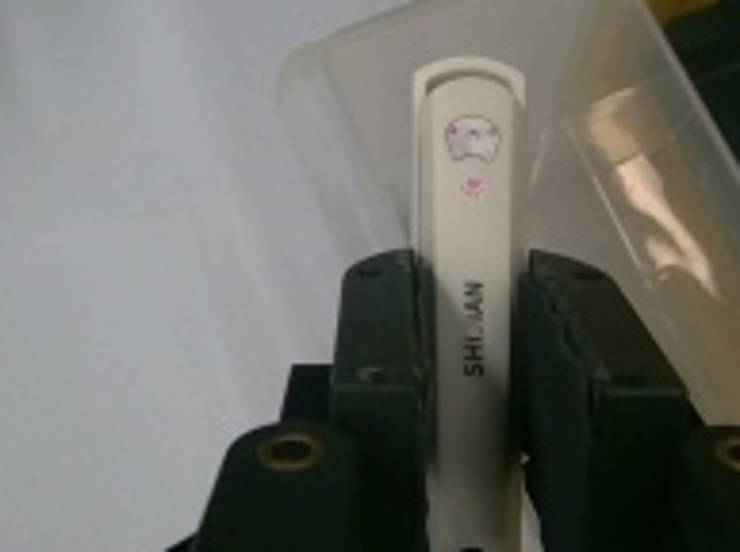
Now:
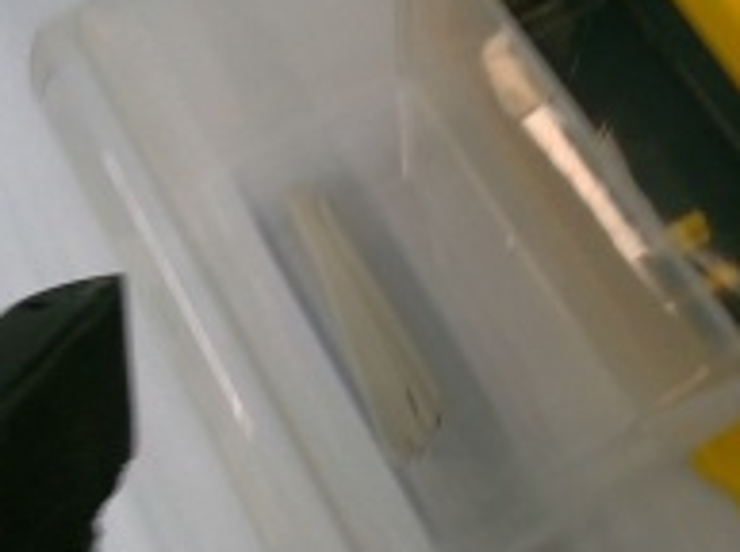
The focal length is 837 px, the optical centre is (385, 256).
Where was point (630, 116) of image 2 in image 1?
out of view
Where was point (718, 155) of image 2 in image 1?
out of view
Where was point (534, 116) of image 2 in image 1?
moved
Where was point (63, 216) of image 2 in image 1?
[226, 193]
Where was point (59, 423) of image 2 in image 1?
on the gripper
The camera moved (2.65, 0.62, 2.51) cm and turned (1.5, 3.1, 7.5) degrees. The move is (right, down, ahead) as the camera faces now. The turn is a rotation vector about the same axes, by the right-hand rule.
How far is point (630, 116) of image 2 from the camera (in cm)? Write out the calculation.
In image 1: out of view, so can't triangulate
Depth by eye ≈ 23.0 cm
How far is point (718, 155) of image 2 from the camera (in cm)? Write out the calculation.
In image 1: out of view, so can't triangulate
Depth by eye ≈ 22.0 cm
